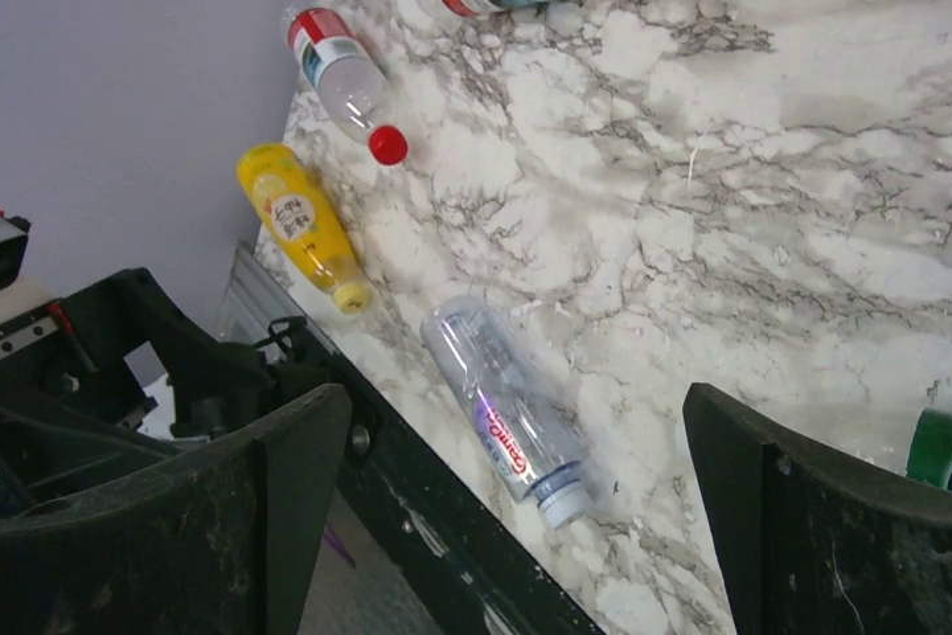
Okay, and how long is the white-capped bottle at pixel (529, 442), in centimeters? About 18.5 centimeters.
Depth reading at the white-capped bottle at pixel (529, 442), in centimeters? About 37.2 centimeters.
